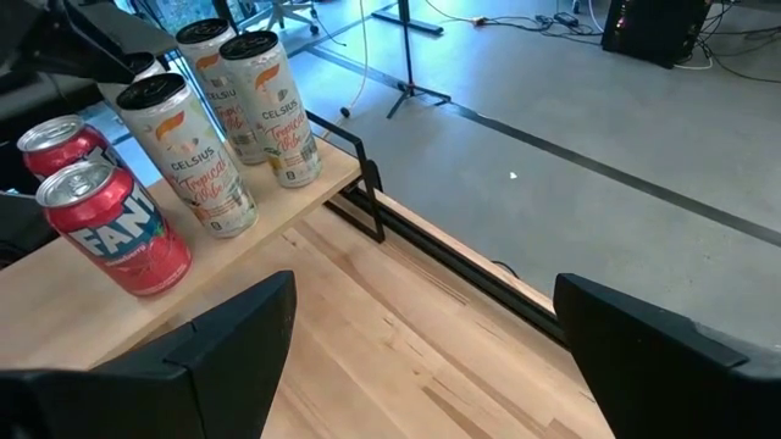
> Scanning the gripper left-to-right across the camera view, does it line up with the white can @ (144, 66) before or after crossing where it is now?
Before
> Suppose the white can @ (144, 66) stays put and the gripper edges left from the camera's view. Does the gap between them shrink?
Yes
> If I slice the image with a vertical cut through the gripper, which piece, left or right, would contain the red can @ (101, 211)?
Left
